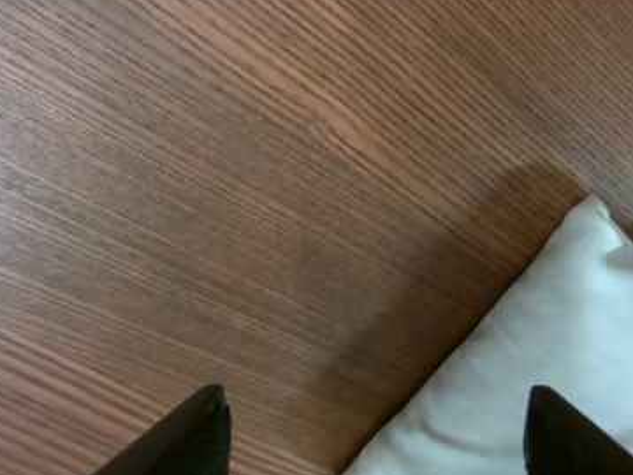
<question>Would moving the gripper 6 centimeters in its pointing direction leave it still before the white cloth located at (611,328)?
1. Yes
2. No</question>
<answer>1</answer>
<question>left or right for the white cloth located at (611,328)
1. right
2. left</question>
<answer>1</answer>
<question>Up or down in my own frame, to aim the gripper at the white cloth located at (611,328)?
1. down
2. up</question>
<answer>1</answer>
